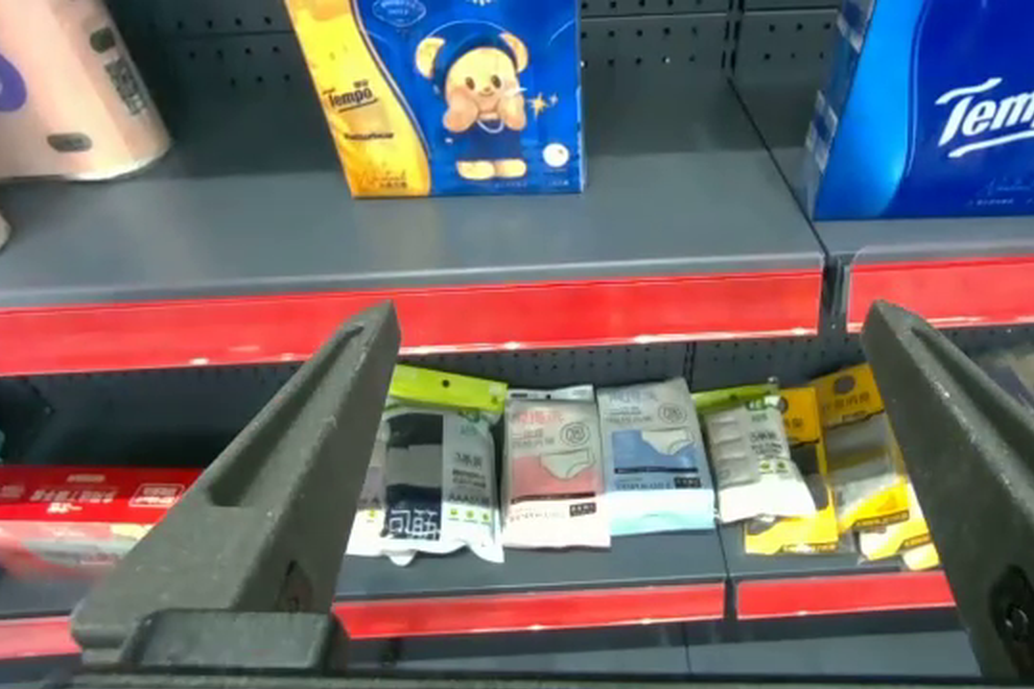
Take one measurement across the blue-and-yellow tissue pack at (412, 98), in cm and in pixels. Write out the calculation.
Actual size ≈ 16.2 cm
Endpoints: (319, 98), (580, 98)
Apparent size = 580 − 319 = 261 px
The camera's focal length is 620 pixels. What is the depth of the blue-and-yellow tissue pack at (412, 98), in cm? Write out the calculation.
Depth = focal length × actual size / apparent size = 620 × 16.2 / 261 = 38.5 cm
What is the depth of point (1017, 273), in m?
0.39
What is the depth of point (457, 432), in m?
0.76
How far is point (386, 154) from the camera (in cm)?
41.1
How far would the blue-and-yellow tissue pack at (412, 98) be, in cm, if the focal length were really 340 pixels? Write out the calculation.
Depth = focal length × actual size / apparent size = 340 × 16.2 / 261 = 21.1 cm
